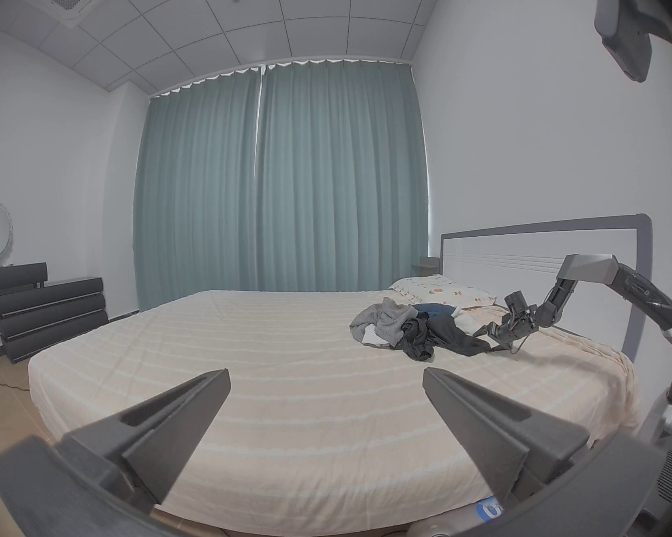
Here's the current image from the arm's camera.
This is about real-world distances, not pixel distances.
Operator: Between the point at (398, 112) and the point at (476, 237), what's the distance?
Robot: about 1.57 m
Operator: The point at (292, 229) vs the point at (370, 319), which is nearer the lens?
Robot: the point at (370, 319)
Operator: What distance is there between the point at (292, 229) and the point at (370, 319)?
Robot: about 1.38 m
Operator: depth from camera for the point at (476, 237)
Robot: about 1.20 m
Operator: Quick one: depth of the point at (435, 215)?
Robot: about 1.82 m
